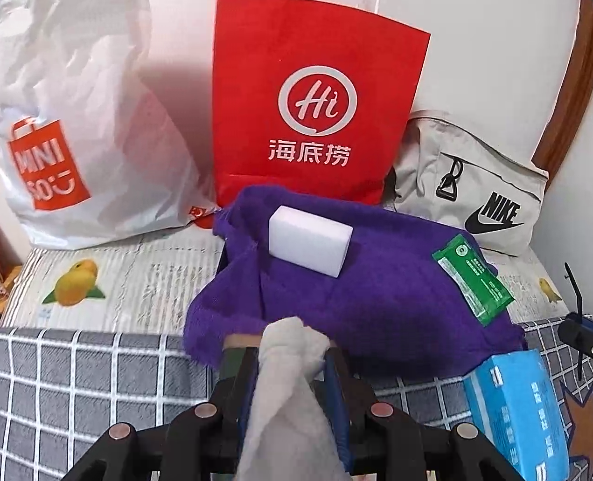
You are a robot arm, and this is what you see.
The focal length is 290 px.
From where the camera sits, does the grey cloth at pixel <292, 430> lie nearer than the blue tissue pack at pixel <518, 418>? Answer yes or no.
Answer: Yes
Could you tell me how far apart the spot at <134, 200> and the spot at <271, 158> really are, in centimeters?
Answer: I get 16.3 cm.
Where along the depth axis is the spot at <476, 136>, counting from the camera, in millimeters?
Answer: The camera is 343 mm from the spot at <476, 136>.
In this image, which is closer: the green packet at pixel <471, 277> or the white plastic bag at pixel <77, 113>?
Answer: The white plastic bag.
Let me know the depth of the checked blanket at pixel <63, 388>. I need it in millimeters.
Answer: 159 mm or so.
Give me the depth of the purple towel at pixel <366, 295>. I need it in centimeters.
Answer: That's 29.5 cm.
